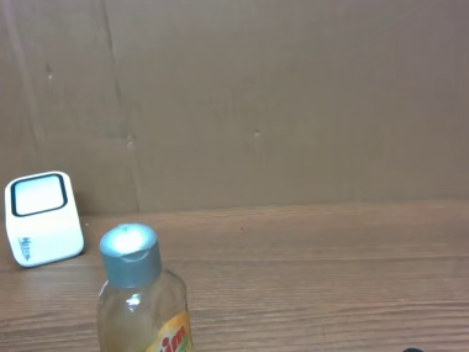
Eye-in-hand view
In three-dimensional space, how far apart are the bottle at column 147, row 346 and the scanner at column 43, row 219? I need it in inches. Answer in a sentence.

In the real scene, the bottle at column 147, row 346 and the scanner at column 43, row 219 are separated by 13.7 inches, point to point.

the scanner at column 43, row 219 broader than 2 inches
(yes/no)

yes

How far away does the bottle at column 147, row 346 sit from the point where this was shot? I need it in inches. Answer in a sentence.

The bottle at column 147, row 346 has a depth from the camera of 8.7 inches.

